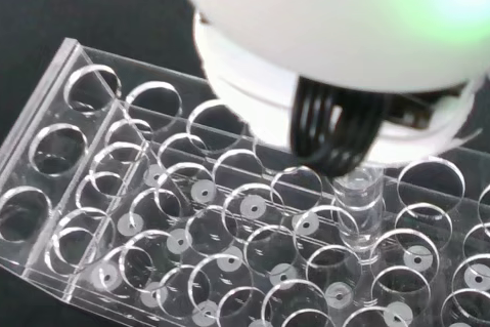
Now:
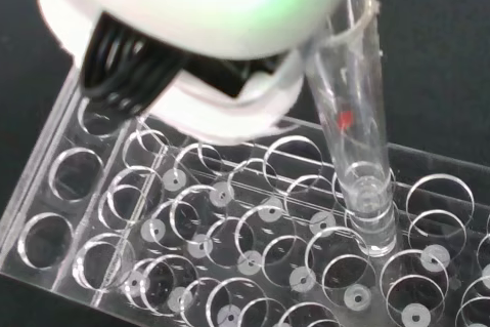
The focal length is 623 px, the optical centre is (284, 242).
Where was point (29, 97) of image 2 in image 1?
[8, 90]
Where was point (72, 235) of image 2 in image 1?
[49, 212]
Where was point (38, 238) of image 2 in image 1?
[12, 212]
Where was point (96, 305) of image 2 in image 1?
[65, 298]
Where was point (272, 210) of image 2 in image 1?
[254, 208]
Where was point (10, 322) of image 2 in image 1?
out of view
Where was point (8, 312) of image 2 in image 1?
out of view
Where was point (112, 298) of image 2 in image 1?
[82, 291]
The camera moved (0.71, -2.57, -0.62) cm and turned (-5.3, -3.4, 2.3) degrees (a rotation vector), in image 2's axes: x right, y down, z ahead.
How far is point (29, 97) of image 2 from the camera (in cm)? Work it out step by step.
Match in image 1: (8, 90)
Lens distortion: small
Corrected for the turn = (8, 90) rotated by (5.3, 3.4, -2.3) degrees = (38, 43)
Parallax in y = 43 - 97 = -54 px
Pixels from centre = 43 - 242 = -199 px
Depth = (focal length · move down - pixels from centre · move ahead) / parallax = (623 · (-2.57) - (-199) · (-0.62)) / (-54) = (-1601.11 - 123.38) / (-54) = -1724.49 / (-54) = 31.9 cm
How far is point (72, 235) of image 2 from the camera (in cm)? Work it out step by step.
Match in image 1: (49, 212)
Lens distortion: small
Corrected for the turn = (49, 212) rotated by (5.3, 3.4, -2.3) degrees = (87, 164)
Parallax in y = 164 - 235 = -71 px
Pixels from centre = 164 - 242 = -78 px
Depth = (focal length · move down - pixels from centre · move ahead) / parallax = (623 · (-2.57) - (-78) · (-0.62)) / (-71) = (-1601.11 - 48.36) / (-71) = -1649.47 / (-71) = 23.2 cm
